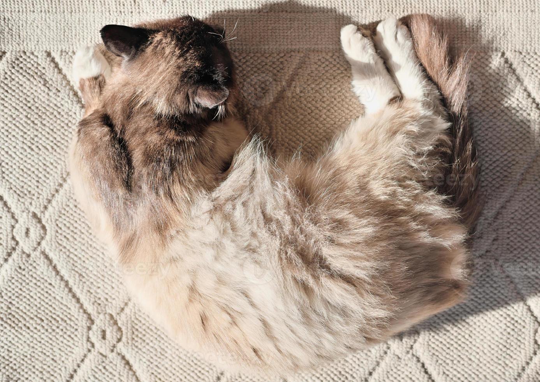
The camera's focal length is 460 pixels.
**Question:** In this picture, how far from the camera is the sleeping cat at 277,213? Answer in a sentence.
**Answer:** The photo places the sleeping cat at 277,213 at a depth of 40.6 cm.

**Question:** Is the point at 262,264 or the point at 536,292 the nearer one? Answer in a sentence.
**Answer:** Measured from the camera, the closer of the point at 262,264 and the point at 536,292 is the point at 262,264.

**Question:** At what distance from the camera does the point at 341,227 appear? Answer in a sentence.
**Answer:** Measured from the camera, the point at 341,227 is 40.1 cm away.

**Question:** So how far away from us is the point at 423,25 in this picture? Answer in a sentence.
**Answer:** The point at 423,25 lies at roughly 45.8 cm from the camera.

